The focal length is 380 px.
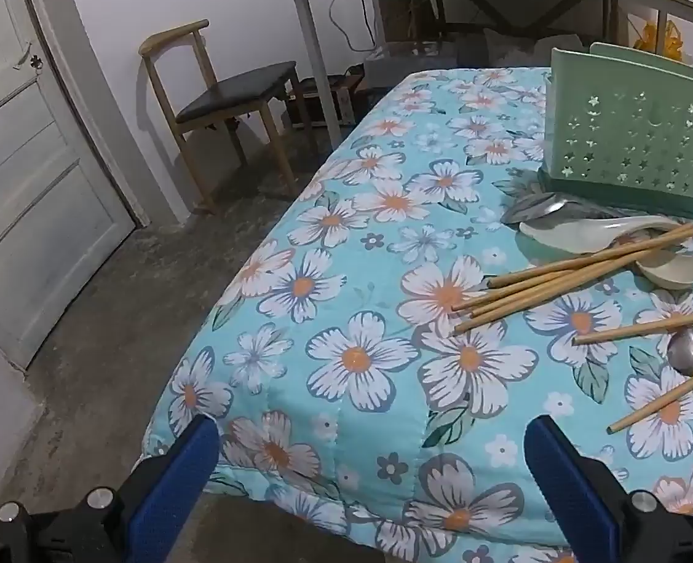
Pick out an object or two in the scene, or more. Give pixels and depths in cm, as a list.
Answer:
- green perforated utensil holder [638,144]: 23.2 cm
- wooden chair [220,107]: 101.7 cm
- flowered cover [368,297]: 25.9 cm

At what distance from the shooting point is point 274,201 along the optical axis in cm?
130.0

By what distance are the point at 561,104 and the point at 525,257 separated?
0.129 meters

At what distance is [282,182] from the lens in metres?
1.389

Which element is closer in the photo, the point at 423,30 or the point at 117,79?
the point at 117,79

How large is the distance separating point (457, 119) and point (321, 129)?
4.470 feet

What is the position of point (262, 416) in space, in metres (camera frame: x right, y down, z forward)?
(-0.055, 0.085, 0.227)

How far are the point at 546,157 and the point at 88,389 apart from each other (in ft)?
3.906

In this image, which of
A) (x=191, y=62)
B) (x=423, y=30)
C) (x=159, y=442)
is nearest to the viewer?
(x=159, y=442)

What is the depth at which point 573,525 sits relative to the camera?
6.4 centimetres

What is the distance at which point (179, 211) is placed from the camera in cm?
134.9

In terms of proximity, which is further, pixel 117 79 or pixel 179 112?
pixel 179 112

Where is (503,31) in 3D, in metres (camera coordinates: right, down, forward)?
(0.701, -1.196, 1.374)

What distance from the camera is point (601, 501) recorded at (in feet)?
0.187

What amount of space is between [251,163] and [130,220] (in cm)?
58.0

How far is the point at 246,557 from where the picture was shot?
21.42 inches

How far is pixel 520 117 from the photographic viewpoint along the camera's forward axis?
16.21 inches

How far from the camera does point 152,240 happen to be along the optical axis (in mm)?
1341
